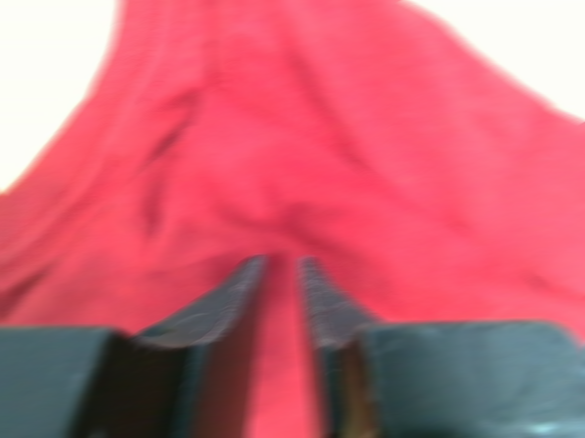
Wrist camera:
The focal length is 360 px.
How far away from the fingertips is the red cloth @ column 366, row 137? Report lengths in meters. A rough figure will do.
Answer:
0.07 metres
